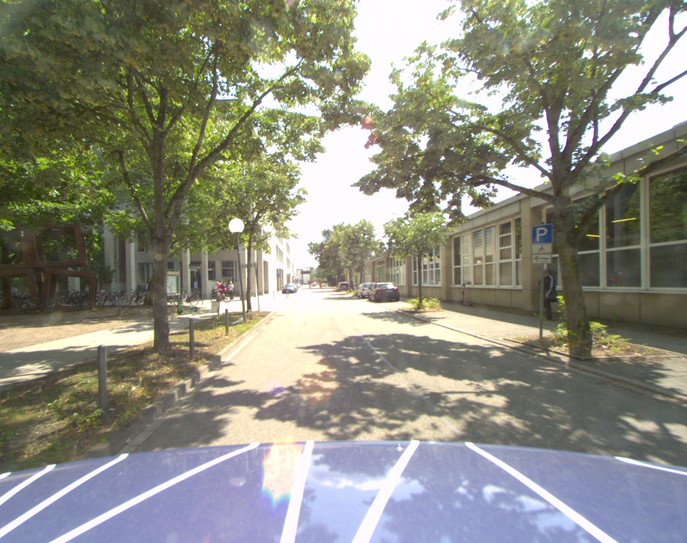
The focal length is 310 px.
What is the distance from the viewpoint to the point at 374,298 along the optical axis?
24203 mm

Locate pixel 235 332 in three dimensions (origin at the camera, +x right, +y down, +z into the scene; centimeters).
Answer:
(-358, 200, 981)

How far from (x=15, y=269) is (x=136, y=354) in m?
13.6

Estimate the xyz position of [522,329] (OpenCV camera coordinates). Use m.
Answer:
(5.57, 1.85, 10.40)

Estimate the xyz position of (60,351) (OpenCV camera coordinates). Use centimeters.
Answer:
(-681, 192, 668)

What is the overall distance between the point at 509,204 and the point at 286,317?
36.3 ft

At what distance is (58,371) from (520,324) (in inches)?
506

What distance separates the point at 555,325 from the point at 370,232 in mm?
23337

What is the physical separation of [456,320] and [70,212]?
15196 millimetres

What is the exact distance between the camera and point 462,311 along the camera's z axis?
15.8 m

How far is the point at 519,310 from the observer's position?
45.8ft

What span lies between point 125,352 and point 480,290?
1605 cm

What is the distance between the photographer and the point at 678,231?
1139 cm

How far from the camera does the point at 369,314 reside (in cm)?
1598

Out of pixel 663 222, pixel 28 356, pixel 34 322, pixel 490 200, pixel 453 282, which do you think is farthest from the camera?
pixel 663 222

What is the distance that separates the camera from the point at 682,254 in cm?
978

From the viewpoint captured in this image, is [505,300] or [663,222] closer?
[505,300]

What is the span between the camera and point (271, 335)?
9991mm

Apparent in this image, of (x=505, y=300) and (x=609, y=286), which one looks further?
(x=505, y=300)

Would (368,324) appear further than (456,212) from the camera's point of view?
Yes

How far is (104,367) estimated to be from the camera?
5469mm

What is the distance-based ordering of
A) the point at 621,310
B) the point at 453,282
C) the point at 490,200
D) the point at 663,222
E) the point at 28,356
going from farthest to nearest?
the point at 663,222
the point at 453,282
the point at 621,310
the point at 490,200
the point at 28,356

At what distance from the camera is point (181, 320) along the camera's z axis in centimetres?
1278
